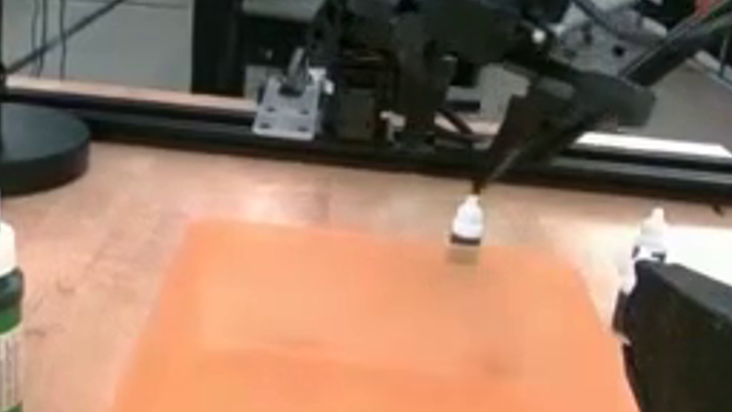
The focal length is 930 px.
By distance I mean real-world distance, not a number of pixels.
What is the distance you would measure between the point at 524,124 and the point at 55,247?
0.952 ft

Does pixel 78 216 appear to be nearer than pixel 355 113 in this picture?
Yes

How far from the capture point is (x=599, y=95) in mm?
518

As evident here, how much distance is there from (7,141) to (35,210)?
3.12 inches

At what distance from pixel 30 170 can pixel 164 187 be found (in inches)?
3.87

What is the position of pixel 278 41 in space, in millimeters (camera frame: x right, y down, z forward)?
(-106, -195, 1089)

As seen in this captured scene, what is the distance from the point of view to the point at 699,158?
83.2 cm

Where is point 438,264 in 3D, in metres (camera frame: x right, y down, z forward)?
(0.033, 0.028, 0.470)

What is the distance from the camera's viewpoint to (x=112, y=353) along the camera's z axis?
456mm

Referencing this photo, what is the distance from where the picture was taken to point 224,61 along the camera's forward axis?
1137 millimetres

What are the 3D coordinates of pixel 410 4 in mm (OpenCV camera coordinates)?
(24, -120, 555)

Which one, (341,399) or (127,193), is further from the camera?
(127,193)

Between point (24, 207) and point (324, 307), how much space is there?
9.73 inches

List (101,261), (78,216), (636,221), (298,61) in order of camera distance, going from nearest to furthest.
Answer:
(101,261), (78,216), (636,221), (298,61)

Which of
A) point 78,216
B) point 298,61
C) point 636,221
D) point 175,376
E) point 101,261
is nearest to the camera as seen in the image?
point 175,376

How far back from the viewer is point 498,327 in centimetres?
47.8

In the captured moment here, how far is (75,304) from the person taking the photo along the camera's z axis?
49.5 centimetres

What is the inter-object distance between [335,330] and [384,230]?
0.557 ft

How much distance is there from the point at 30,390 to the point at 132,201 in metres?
0.237

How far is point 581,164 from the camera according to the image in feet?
2.548

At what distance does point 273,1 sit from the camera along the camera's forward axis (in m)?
1.094

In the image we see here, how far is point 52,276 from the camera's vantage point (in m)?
0.522

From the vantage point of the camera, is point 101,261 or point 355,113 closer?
point 101,261
